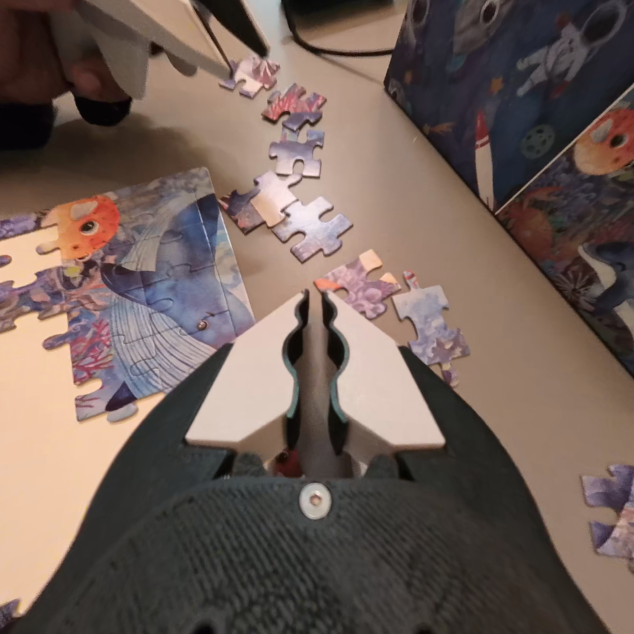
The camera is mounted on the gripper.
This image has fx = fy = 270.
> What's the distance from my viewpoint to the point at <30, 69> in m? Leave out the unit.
0.165
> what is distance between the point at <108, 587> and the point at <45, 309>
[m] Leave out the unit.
0.190
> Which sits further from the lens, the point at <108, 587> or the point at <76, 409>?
point at <76, 409>
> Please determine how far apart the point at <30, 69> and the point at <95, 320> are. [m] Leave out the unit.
0.161
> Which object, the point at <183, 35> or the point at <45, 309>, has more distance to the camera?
point at <45, 309>
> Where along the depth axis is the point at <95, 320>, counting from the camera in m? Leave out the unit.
0.163
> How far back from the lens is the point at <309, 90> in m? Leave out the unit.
0.228
